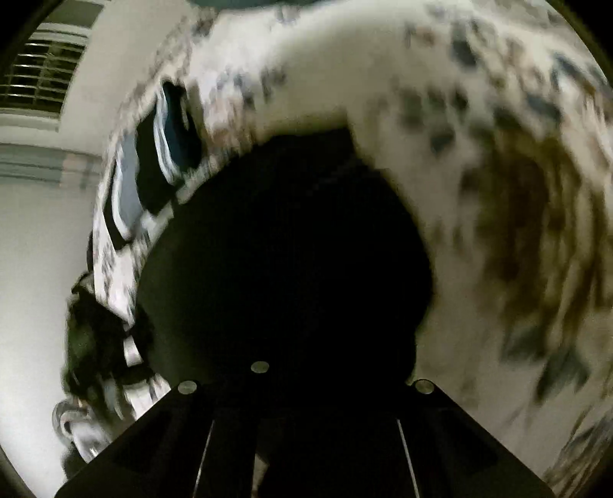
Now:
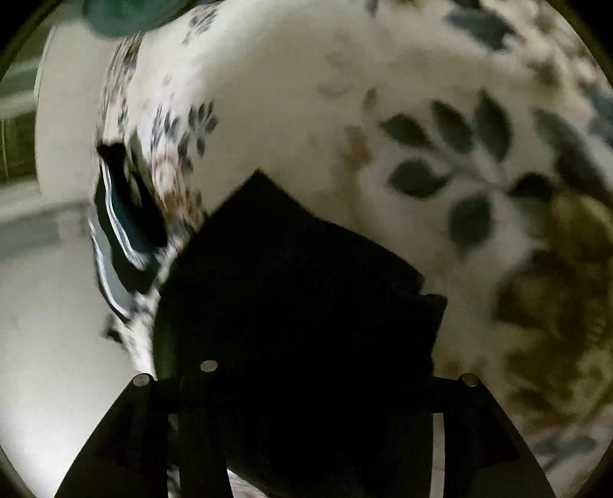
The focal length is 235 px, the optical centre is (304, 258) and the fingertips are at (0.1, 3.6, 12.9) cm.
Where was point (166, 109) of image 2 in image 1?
[238, 69]
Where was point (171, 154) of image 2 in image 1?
[233, 98]
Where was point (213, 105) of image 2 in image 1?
[286, 72]
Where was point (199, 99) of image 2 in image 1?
[274, 67]
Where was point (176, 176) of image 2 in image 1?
[233, 113]
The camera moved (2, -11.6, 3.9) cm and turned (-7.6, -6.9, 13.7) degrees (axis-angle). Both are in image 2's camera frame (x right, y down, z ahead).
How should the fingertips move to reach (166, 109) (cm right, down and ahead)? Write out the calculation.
In image 1: (238, 69)
Lens distortion: too large to triangulate
Depth by eye ≈ 19.3 cm
Right of the camera ≈ -15.7 cm
Down from the camera ≈ -16.9 cm
From the fingertips = (right, down, depth) - fingertips = (-15.7, -16.9, 19.3) - (0.1, 3.6, 12.9) = (-15.8, -20.5, 6.4) cm
Between the fingers? no
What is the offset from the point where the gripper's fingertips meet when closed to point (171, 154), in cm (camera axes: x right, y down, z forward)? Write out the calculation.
In image 1: (233, 98)
Lens distortion: too large to triangulate
Depth by eye ≈ 19.9 cm
Right of the camera ≈ -14.0 cm
Down from the camera ≈ -10.9 cm
From the fingertips = (right, down, depth) - fingertips = (-14.0, -10.9, 19.9) - (0.1, 3.6, 12.9) = (-14.1, -14.5, 7.0) cm
Between the fingers? no
